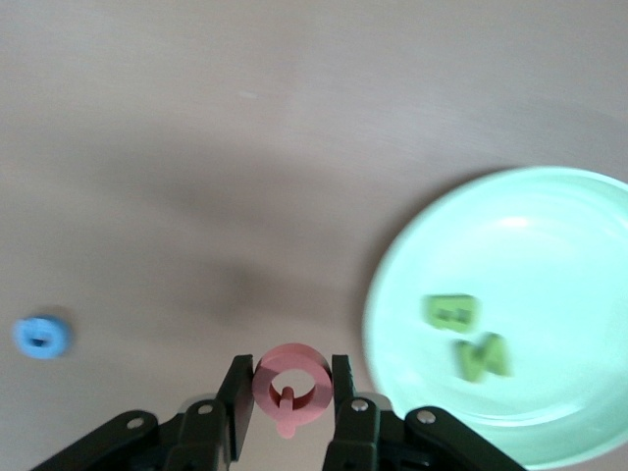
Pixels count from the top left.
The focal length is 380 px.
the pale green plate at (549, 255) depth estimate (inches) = 9.5
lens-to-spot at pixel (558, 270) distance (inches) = 9.5
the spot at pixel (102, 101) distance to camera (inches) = 9.2
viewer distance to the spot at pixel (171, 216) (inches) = 9.8
